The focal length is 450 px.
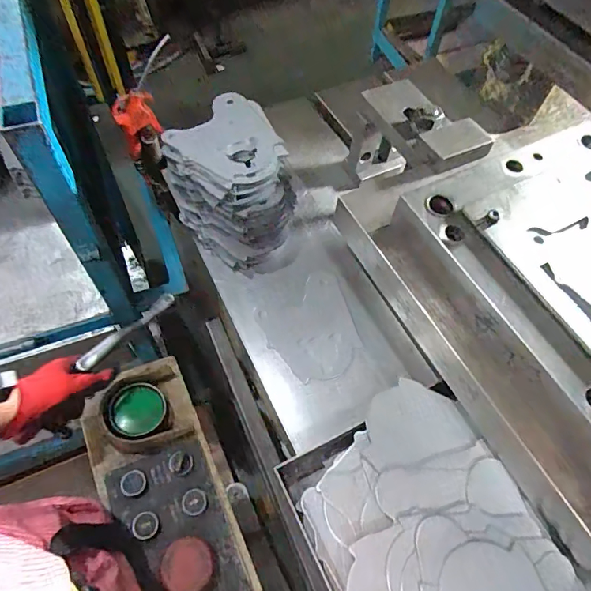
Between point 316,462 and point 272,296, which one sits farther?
point 272,296

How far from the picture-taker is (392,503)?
1.439 feet

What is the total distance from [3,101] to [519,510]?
65.6 centimetres

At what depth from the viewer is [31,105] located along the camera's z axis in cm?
46.9

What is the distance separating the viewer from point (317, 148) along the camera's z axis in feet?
2.54

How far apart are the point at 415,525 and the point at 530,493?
0.380 ft

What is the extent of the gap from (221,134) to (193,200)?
95 millimetres

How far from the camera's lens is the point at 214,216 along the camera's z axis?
0.61m

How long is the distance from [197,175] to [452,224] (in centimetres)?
30.2

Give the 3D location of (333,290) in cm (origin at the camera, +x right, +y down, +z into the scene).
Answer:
(5.4, -0.8, 64.6)

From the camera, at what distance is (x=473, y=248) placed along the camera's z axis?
44.4 cm

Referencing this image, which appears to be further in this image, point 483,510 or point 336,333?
point 336,333

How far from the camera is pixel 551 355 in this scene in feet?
1.29

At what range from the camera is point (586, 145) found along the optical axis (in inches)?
21.12

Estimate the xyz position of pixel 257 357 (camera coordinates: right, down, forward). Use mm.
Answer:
(-51, 81, 596)

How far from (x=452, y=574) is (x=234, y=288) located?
41.1cm

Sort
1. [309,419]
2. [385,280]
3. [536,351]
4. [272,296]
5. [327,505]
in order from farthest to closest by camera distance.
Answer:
[272,296]
[309,419]
[385,280]
[327,505]
[536,351]

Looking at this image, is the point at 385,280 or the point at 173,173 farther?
the point at 173,173

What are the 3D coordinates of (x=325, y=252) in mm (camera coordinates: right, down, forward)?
(45, -65, 670)

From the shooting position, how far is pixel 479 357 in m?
0.45

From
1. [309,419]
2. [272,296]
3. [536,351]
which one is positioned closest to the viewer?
[536,351]

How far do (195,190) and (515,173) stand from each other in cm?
38.1

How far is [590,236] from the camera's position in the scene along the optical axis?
45.9cm
